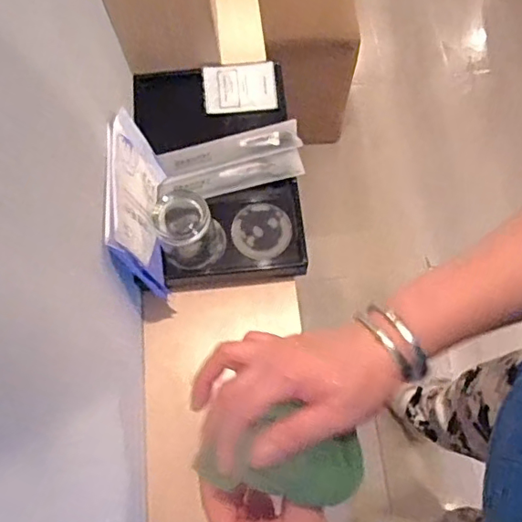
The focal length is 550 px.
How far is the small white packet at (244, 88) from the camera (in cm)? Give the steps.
Endpoints: (203, 91), (276, 85)
Real size ≈ 10.3 cm
Apparent size = √((276 - 203)² + (91 - 85)²) = 73 px
Depth = focal length · real size / apparent size = 550 · 10.3 / 73 = 77.6 cm
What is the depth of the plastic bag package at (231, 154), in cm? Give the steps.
Endpoints: (163, 181), (301, 147)
Real size ≈ 18.9 cm
Apparent size = √((301 - 163)² + (181 - 147)²) = 142 px
Depth = focal length · real size / apparent size = 550 · 18.9 / 142 = 73.2 cm
